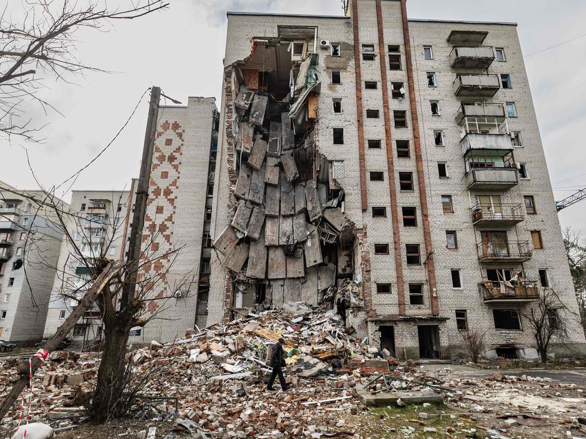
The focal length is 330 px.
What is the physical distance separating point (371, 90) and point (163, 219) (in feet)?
64.8

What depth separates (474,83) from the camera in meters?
23.7

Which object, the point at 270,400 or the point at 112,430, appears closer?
the point at 112,430

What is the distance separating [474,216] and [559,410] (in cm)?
1572

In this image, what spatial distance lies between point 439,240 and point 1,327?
46817 millimetres

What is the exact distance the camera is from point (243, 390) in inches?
389

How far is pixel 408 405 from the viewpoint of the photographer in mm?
8171

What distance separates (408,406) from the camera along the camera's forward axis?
8.10m

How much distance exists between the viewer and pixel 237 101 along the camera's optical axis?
82.0ft

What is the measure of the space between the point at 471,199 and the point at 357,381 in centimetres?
1676

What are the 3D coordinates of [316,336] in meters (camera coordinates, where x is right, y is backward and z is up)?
(1.20, -16.83, -5.97)

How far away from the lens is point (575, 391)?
1013 cm

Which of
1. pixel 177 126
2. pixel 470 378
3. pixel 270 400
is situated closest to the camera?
pixel 270 400

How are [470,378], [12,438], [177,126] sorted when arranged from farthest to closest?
[177,126], [470,378], [12,438]

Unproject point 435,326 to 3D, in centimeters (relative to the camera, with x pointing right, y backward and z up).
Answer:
(866, -2002, -656)

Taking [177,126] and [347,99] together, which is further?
[177,126]

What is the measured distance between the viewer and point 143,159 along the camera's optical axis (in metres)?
7.82

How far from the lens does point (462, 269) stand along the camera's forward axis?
827 inches

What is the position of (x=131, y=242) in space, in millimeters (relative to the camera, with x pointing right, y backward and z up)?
(-3495, -7188, -495)

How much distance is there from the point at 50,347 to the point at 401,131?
23419 millimetres

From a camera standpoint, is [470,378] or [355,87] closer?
[470,378]

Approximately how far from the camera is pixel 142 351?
50.3 feet

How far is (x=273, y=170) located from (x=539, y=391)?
20.2 meters
